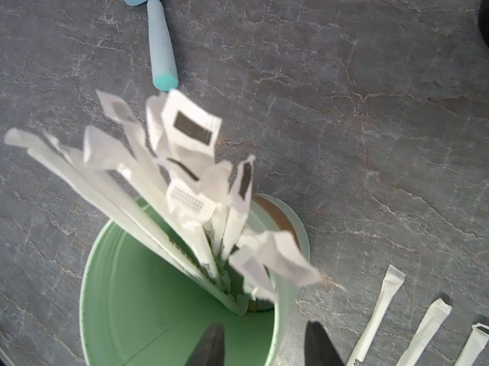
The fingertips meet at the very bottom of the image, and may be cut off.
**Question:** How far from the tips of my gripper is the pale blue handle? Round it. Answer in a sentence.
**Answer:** The pale blue handle sits 27 cm from the gripper's fingertips.

